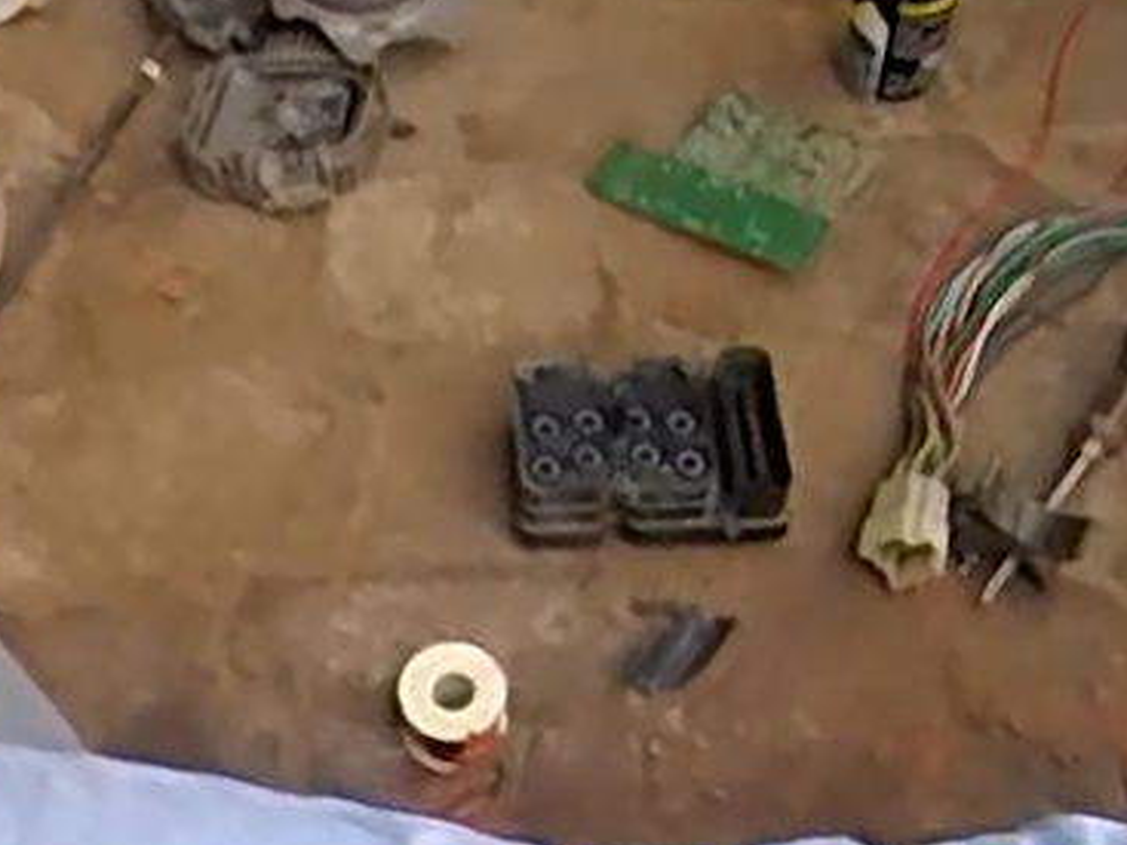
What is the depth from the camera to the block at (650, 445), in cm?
84.0
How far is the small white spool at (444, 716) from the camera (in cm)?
76.9
